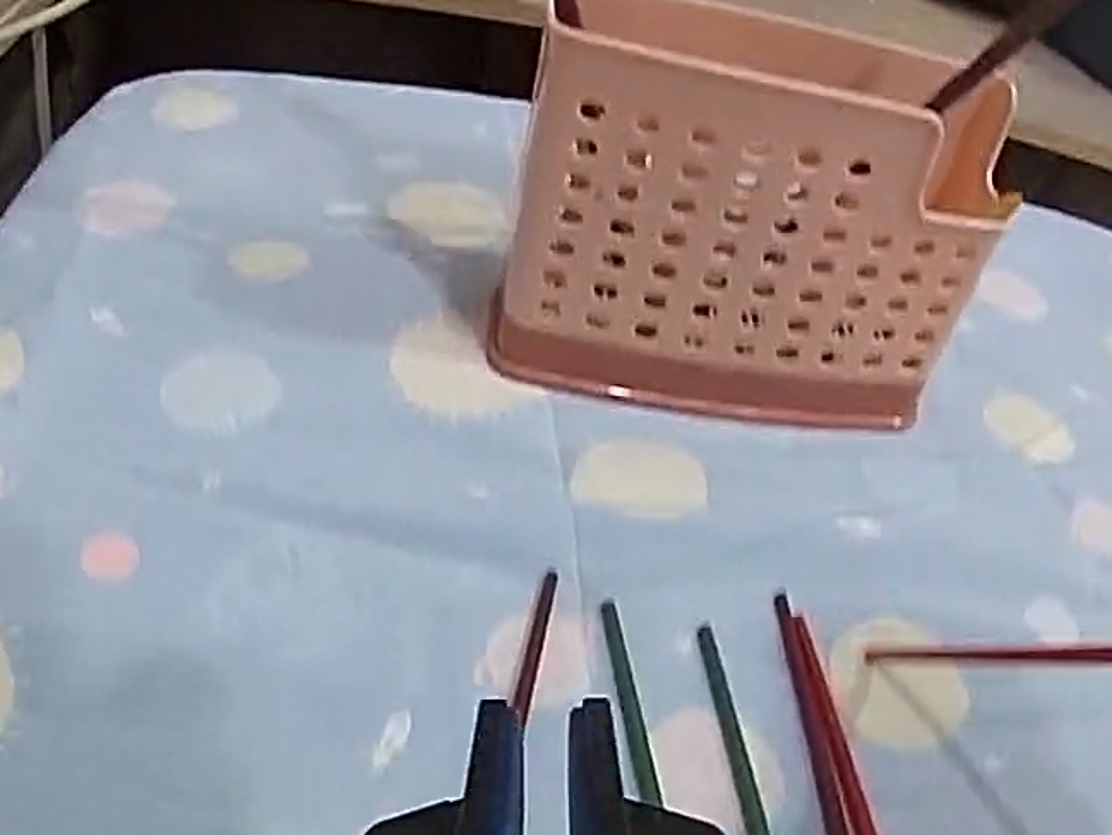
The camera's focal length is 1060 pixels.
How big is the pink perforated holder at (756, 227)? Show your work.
Physical size ≈ 15.8 cm
Opposite edges: (724, 416), (798, 23)
Apparent size = √((798 - 724)² + (416 - 23)²) = 400 px
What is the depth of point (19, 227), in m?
0.43
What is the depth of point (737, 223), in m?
0.36
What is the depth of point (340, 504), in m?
0.35
